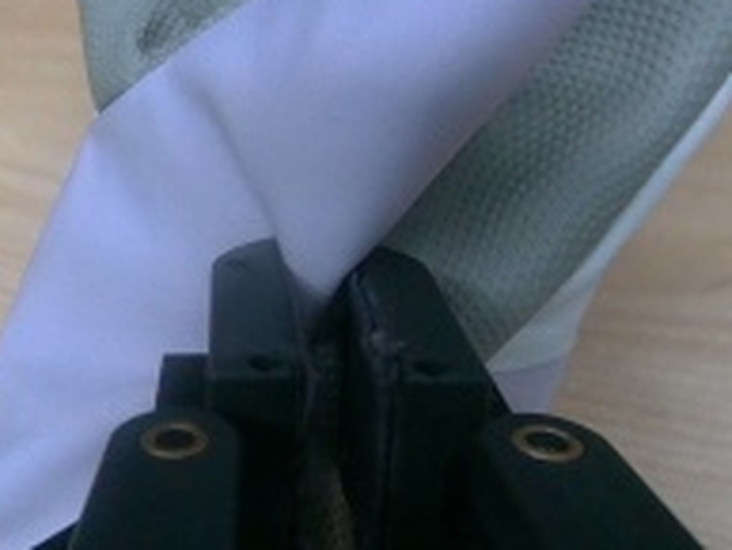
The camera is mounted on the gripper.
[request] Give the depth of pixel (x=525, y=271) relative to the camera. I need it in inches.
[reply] Around 4.1in
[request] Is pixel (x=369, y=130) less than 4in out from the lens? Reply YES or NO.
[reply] YES
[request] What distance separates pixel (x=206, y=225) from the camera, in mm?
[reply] Around 105mm
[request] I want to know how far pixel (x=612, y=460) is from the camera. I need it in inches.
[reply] Around 2.8in
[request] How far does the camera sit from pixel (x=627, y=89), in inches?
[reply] Around 3.9in
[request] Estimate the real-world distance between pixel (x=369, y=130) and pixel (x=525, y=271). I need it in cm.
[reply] Around 3.0cm
